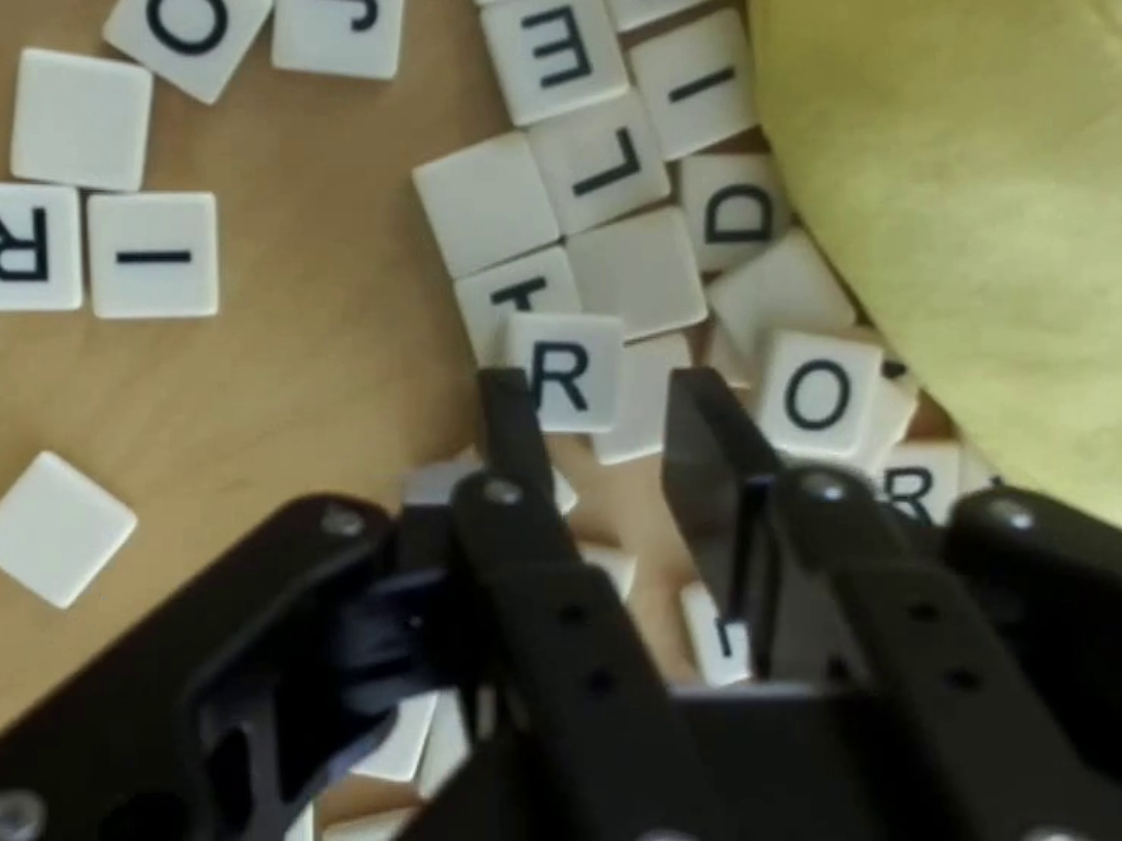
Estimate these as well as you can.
Suppose the robot is aiming for the lone blank tile at (x=56, y=527) but is positioned above the banana purse by mistake. To fix this, should it move left or right?
=> left
Would lifting the banana purse straight up in the picture leave it on the left side of the image?
=> no
